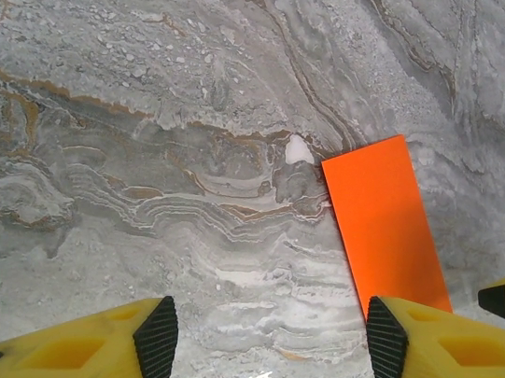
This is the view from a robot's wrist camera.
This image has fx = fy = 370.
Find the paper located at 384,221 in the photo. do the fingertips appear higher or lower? Lower.
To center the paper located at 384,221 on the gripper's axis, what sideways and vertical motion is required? 3.0 inches right; 2.4 inches down.
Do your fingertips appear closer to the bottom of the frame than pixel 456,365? Nope.
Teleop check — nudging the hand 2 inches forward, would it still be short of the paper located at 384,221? Yep.
